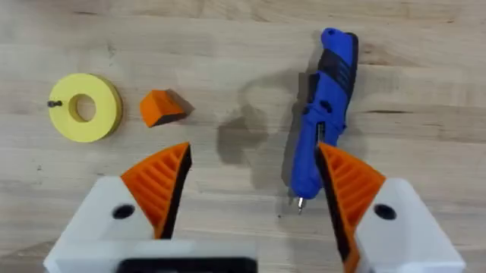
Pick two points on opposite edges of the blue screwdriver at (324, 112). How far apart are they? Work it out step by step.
True size ~ 20.0 cm
Opposite edges: (306, 199), (342, 31)
Size in pixels = sqrt((342 - 306)**2 + (199 - 31)**2) = 172 px
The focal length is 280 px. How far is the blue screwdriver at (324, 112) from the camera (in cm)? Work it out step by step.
Depth = focal length * true size / size in pixels = 280 * 20.0 / 172 = 32.6 cm
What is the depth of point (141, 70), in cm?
36.1
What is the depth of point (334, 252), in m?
0.387
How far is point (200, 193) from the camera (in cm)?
38.1
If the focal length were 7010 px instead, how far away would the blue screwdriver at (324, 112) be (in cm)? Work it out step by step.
Depth = focal length * true size / size in pixels = 7010 * 20.0 / 172 = 815.1 cm
